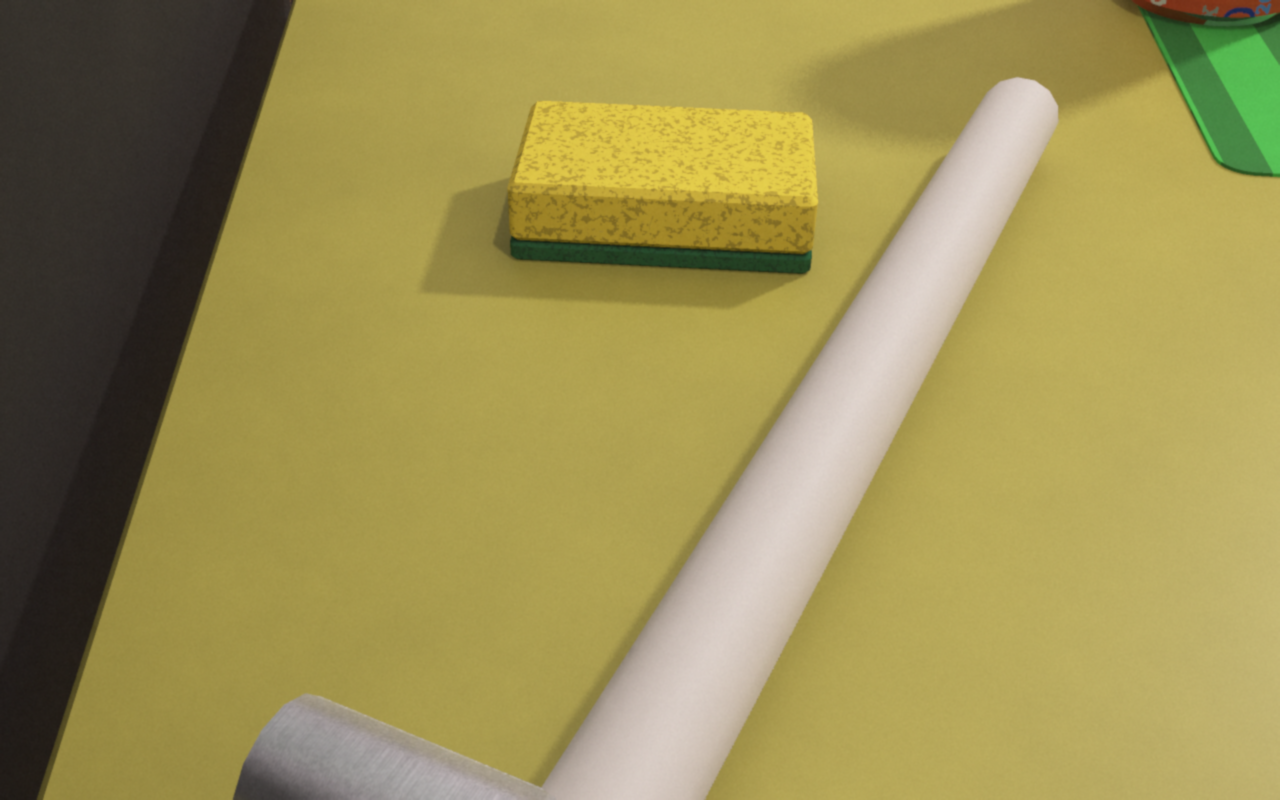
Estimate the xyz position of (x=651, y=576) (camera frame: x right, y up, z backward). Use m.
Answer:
(0.002, -0.038, -0.295)

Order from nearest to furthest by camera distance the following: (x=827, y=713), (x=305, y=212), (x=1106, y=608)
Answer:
1. (x=827, y=713)
2. (x=1106, y=608)
3. (x=305, y=212)

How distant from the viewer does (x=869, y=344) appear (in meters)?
0.32

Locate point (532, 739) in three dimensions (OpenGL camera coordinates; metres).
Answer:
(-0.020, -0.064, -0.260)

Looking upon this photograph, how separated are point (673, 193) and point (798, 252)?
0.04m

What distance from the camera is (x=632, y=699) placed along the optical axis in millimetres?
236

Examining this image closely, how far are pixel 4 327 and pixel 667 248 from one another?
17.2 centimetres

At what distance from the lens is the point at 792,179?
0.39 meters

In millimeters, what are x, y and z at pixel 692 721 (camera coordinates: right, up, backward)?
(9, -54, -235)

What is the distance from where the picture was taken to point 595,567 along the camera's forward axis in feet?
0.97

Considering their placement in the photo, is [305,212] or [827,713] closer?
[827,713]

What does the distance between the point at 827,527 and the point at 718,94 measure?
0.798 ft

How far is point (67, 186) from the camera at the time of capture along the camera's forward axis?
14.05 inches

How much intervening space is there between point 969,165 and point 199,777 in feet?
0.85

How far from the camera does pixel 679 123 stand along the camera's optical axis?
41.1 centimetres

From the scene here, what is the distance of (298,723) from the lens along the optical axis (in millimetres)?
229

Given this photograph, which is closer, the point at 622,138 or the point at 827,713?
the point at 827,713

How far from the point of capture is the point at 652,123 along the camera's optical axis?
41.1 cm

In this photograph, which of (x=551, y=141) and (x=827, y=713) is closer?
(x=827, y=713)

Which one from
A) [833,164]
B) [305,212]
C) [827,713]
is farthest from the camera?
[833,164]

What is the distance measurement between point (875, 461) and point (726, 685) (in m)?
0.08

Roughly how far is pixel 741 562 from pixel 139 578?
128mm

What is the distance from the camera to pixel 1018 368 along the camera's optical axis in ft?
1.17
